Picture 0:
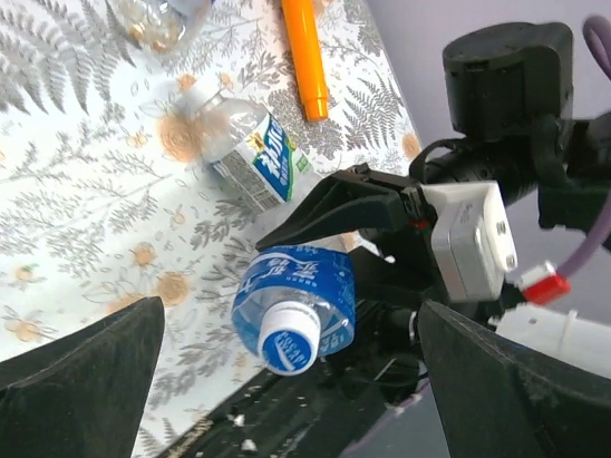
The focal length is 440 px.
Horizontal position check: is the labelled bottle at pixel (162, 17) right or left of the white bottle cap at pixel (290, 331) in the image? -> Left.
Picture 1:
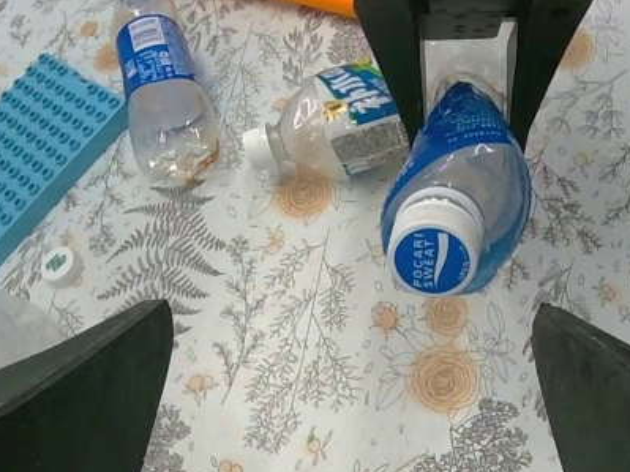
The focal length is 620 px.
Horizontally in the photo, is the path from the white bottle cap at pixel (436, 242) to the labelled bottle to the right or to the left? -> Left.
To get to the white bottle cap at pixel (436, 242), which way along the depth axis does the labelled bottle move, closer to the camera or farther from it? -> Closer.
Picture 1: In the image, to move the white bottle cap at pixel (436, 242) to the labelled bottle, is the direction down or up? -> Up.
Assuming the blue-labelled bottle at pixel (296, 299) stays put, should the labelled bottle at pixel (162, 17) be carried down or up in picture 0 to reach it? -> Down.
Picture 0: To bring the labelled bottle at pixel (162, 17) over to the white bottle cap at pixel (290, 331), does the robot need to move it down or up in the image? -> Down.
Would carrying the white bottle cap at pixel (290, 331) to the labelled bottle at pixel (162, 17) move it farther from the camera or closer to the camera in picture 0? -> Farther.
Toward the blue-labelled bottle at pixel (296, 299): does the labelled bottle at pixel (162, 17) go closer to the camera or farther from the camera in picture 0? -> Closer.
